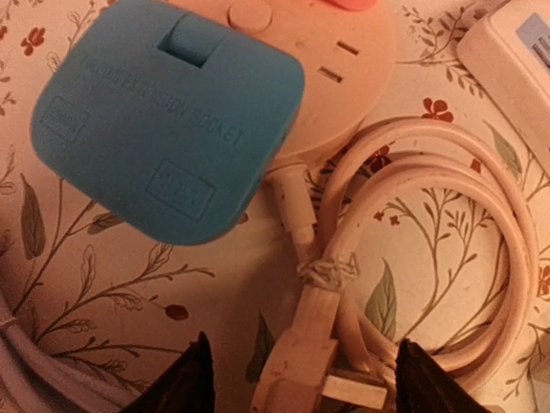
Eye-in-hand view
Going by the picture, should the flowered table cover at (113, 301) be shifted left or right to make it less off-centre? right
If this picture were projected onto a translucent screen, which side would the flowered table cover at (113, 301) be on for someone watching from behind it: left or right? right
